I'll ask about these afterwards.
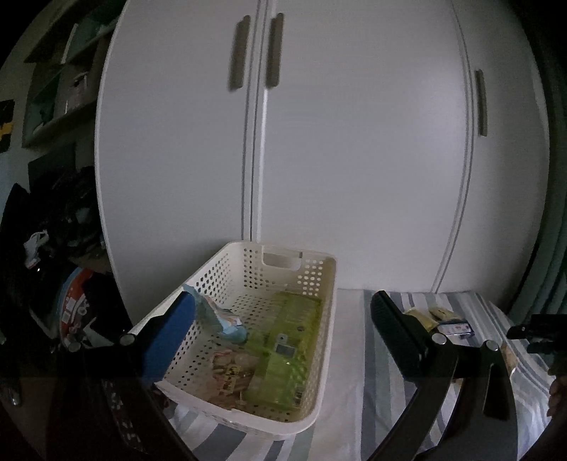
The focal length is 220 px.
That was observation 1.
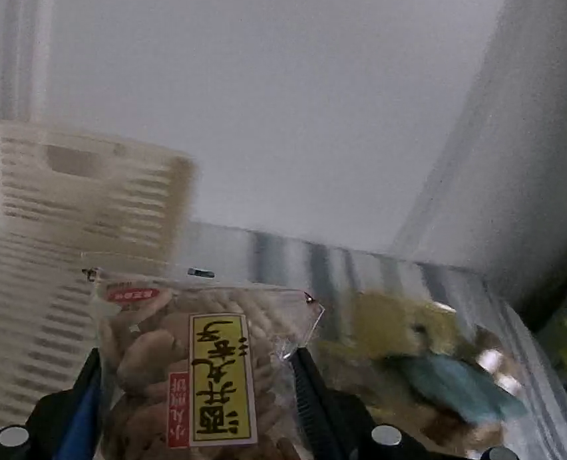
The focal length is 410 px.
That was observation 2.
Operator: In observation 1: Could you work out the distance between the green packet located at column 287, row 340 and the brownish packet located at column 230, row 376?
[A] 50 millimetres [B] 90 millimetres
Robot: [B]
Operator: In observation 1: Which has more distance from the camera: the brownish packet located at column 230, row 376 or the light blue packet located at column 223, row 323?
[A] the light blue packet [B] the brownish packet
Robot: [A]
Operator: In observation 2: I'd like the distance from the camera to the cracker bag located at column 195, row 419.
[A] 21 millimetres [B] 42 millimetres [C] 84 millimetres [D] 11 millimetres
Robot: [C]
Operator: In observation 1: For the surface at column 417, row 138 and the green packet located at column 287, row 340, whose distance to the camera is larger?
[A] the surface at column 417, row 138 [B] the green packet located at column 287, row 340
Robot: [A]
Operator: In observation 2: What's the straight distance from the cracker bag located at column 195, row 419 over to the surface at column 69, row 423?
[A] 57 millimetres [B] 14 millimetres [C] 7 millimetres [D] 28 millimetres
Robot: [D]
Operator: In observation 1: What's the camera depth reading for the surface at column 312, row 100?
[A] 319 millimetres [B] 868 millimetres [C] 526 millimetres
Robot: [A]
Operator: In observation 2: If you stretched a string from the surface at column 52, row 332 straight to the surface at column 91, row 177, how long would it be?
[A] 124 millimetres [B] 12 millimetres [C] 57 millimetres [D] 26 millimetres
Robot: [A]
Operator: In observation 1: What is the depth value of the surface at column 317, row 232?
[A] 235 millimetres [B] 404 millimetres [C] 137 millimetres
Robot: [B]
